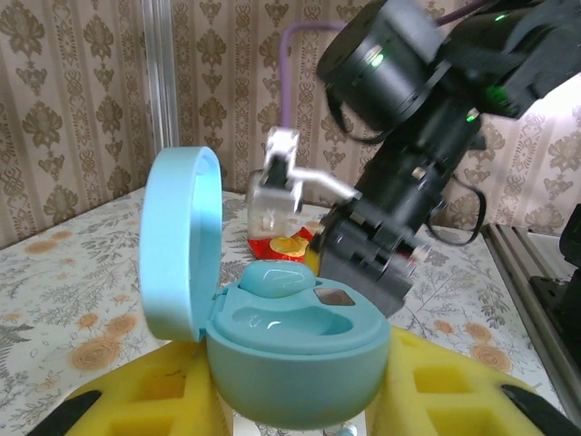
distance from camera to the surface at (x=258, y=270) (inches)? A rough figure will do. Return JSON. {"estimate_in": 4}
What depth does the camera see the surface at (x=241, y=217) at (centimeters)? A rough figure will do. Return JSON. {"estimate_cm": 66}
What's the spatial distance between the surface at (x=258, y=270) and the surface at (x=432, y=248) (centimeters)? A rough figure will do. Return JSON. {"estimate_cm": 56}
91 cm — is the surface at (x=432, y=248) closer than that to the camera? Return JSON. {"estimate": true}
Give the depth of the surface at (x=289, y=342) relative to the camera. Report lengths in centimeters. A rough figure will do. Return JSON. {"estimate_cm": 6}
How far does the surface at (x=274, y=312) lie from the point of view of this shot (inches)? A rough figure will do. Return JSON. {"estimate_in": 3}
